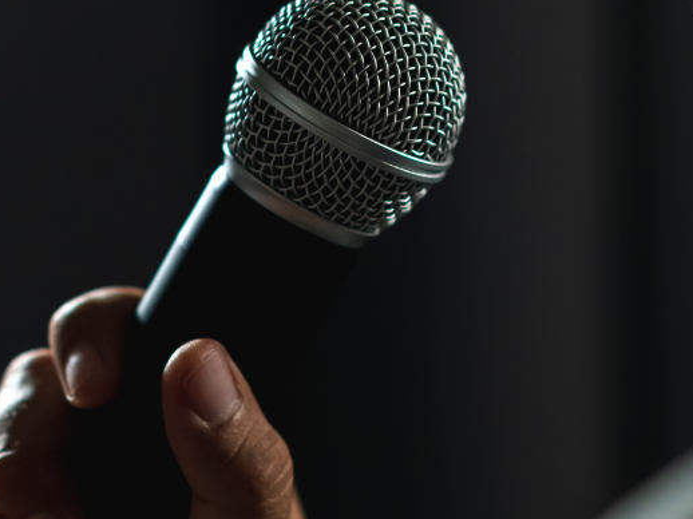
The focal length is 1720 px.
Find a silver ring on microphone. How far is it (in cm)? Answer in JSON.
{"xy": [336, 127], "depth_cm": 36.5}
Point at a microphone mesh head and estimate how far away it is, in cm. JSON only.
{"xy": [351, 90], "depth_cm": 37.2}
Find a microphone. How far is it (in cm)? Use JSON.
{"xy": [245, 292], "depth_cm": 37.3}
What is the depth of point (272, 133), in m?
0.365
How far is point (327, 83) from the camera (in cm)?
37.1
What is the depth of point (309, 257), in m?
0.369
